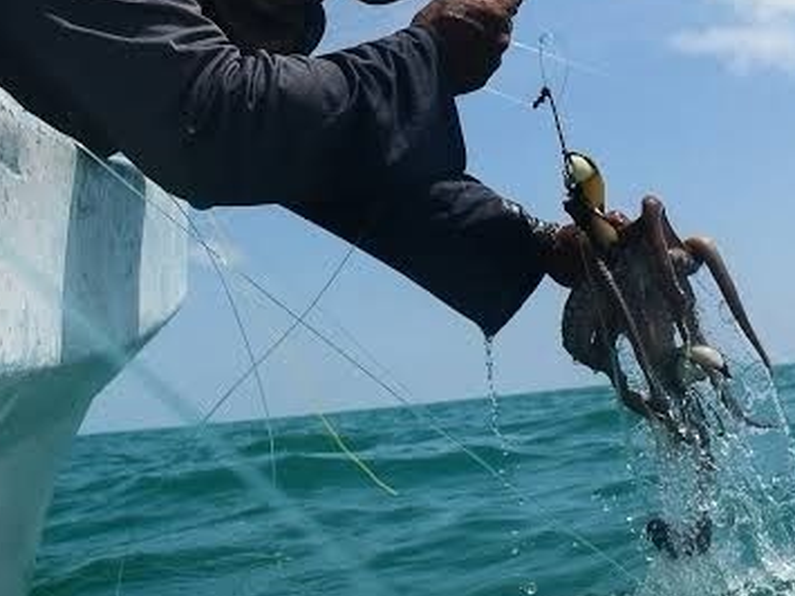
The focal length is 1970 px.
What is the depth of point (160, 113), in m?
1.758
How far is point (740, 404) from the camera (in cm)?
231.9
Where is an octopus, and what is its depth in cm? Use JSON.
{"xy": [652, 328], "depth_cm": 223.3}
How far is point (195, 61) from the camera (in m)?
1.750
